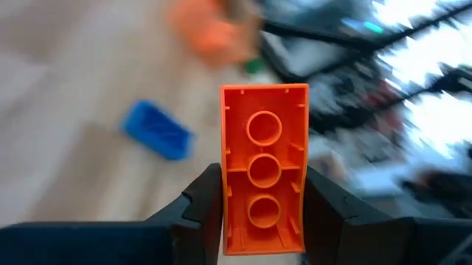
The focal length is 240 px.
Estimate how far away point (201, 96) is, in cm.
33.3
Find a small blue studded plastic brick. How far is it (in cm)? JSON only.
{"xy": [150, 125], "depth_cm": 22.2}
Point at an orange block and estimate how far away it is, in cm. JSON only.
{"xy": [264, 109], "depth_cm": 9.2}
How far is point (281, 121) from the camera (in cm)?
9.3
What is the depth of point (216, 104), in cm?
35.5
